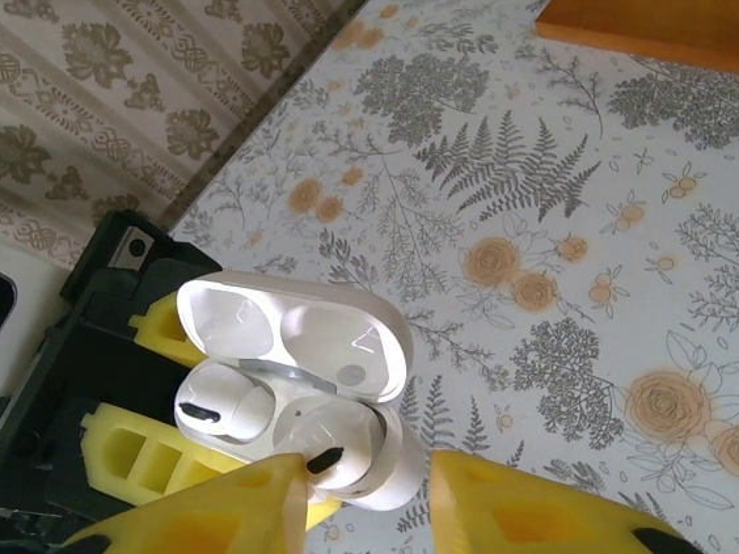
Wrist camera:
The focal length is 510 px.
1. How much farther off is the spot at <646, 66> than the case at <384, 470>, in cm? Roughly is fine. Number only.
29
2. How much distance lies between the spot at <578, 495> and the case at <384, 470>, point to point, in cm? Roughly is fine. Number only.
4
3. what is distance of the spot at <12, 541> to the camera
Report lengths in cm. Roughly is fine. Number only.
35
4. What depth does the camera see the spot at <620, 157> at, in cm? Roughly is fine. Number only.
37
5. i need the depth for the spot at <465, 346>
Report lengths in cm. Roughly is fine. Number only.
36
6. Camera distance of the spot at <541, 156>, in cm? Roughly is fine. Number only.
40
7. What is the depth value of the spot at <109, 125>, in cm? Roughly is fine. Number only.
58
